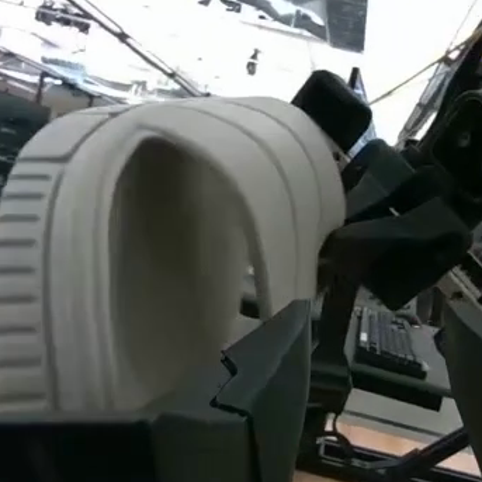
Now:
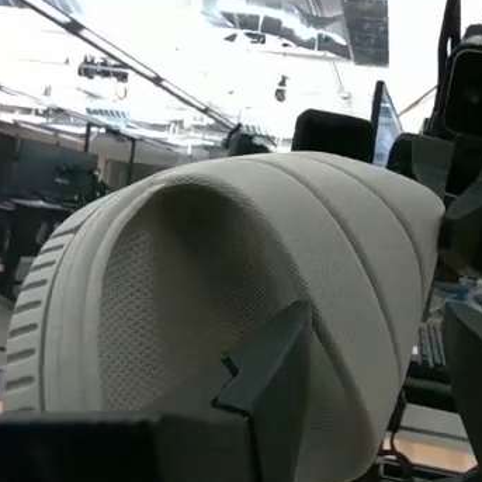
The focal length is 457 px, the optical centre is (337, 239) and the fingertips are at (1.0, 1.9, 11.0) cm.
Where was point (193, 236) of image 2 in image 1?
[168, 201]
